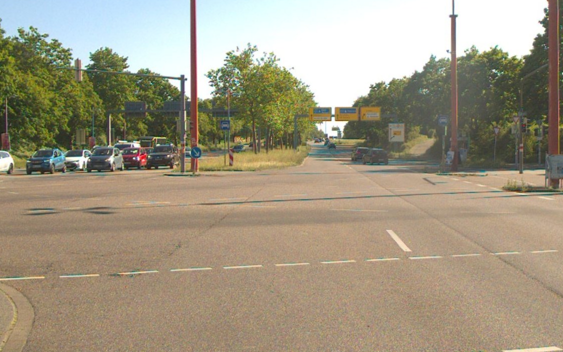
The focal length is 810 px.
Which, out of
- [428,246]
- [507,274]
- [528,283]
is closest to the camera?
[528,283]

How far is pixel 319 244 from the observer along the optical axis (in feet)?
42.6

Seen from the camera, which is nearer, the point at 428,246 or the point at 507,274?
the point at 507,274

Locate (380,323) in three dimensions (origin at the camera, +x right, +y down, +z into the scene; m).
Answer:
(0.89, 1.27, 7.28)

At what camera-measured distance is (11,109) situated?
74.5 meters

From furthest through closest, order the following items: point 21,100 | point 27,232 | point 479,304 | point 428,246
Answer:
1. point 21,100
2. point 27,232
3. point 428,246
4. point 479,304

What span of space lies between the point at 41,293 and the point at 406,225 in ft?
29.5

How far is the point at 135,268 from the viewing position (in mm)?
10717

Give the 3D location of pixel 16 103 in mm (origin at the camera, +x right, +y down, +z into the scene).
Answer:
(-24356, -6357, 75169)

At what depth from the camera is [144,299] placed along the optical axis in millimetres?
8480

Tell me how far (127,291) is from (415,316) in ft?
10.7

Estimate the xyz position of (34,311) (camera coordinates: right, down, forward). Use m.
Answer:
(-2.39, 1.24, 7.97)

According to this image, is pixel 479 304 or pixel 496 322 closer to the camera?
pixel 496 322

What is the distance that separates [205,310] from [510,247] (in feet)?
21.7

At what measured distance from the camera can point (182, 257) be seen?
11.7 meters

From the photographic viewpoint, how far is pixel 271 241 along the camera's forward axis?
13399mm

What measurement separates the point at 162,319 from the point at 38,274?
3.30 m

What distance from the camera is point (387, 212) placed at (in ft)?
62.7

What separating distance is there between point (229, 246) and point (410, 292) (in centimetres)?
453

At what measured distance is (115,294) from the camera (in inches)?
347

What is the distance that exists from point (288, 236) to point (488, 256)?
12.2 feet

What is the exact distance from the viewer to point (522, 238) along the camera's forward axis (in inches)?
548

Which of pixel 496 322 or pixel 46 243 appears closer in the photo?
pixel 496 322
